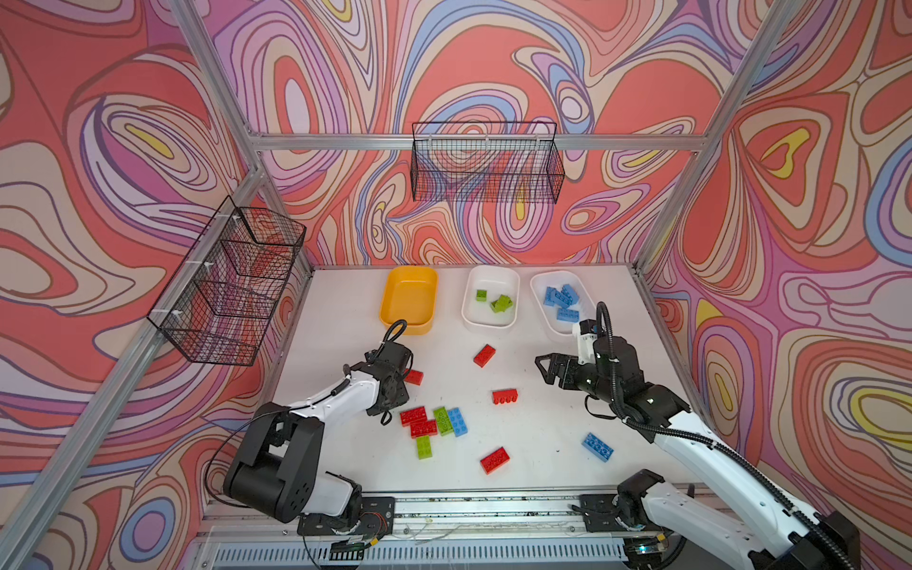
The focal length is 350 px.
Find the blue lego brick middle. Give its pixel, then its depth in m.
(566, 315), 1.085 m
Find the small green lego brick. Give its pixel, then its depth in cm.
(504, 302), 108.9 cm
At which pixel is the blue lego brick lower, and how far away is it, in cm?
(565, 299), 111.6 cm
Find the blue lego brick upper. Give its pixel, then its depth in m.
(552, 296), 1.114 m
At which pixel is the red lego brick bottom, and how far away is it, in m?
(497, 459), 0.811 m
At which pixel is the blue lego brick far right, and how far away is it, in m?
(597, 447), 0.825 m
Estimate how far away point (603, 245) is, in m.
1.239
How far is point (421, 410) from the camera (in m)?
0.900
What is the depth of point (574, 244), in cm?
123.6
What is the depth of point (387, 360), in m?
0.737
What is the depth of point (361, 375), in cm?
63.1
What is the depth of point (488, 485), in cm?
79.7
